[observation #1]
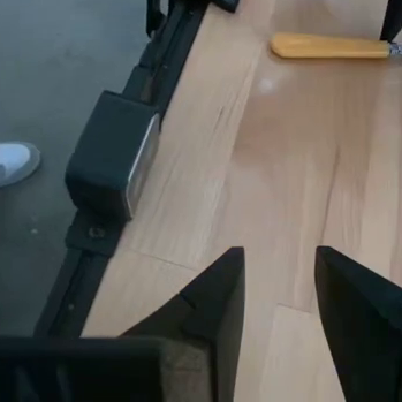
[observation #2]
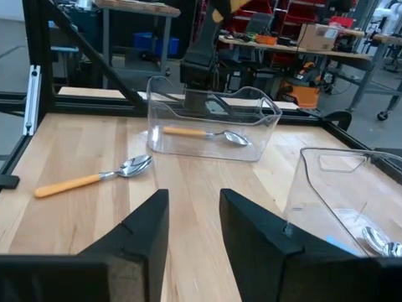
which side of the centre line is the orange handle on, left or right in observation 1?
right

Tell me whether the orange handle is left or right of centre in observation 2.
left

